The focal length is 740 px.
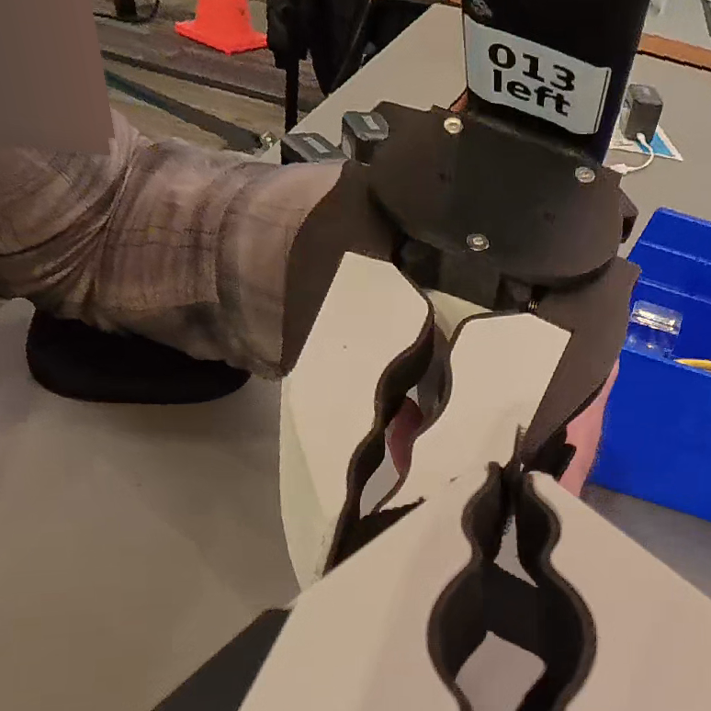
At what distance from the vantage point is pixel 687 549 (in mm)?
388

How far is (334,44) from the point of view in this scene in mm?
2247

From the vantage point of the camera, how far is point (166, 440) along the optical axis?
447 millimetres

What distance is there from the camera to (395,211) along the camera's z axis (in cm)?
21.7

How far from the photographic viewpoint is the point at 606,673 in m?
0.075

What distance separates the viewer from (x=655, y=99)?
1.170 meters
